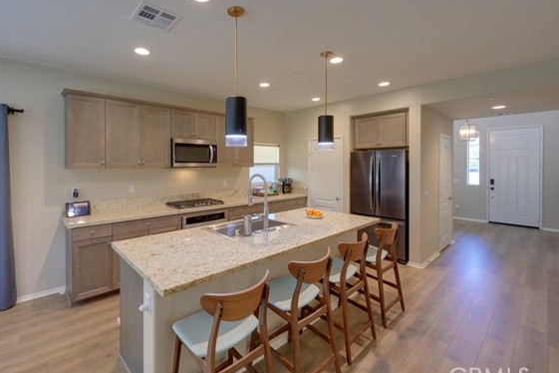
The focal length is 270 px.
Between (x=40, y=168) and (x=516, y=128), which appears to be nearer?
(x=40, y=168)

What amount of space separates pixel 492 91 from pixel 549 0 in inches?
62.5

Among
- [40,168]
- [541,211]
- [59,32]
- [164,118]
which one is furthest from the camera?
[541,211]

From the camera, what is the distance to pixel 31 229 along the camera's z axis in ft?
10.1

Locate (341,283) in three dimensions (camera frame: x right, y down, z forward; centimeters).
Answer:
(49, 76, 219)

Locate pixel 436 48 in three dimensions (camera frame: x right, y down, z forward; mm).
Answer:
(1591, -1402, 2742)

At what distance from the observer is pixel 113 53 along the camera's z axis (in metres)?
2.77

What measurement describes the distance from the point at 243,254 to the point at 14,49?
3.18m

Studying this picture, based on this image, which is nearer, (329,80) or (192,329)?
(192,329)

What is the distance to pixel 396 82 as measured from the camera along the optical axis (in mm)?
3835

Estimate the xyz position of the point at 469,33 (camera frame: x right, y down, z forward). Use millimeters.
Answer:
(1709, -1380, 2439)

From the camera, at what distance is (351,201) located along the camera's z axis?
492 centimetres

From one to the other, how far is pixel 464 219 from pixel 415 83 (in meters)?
5.38

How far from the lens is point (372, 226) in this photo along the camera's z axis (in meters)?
4.53

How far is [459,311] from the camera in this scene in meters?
2.96

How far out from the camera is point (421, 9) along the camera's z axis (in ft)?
6.75

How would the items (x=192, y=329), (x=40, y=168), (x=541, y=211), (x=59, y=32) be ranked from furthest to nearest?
(x=541, y=211) > (x=40, y=168) > (x=59, y=32) > (x=192, y=329)

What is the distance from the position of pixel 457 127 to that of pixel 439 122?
3541 millimetres

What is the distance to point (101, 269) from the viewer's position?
3.04m

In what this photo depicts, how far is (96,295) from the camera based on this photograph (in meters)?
3.05

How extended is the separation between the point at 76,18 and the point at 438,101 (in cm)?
424

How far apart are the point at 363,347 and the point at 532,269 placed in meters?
3.46

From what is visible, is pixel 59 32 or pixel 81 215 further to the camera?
pixel 81 215
